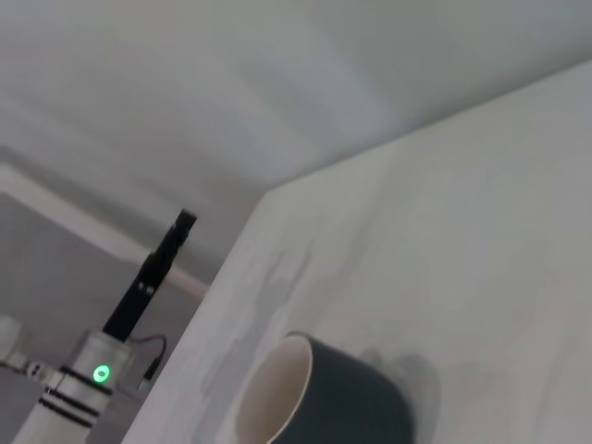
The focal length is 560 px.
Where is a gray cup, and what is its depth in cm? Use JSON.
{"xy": [311, 393], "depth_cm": 31.7}
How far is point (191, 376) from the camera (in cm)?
73.1
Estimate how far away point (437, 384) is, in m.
0.36
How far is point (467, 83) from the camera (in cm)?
54.5
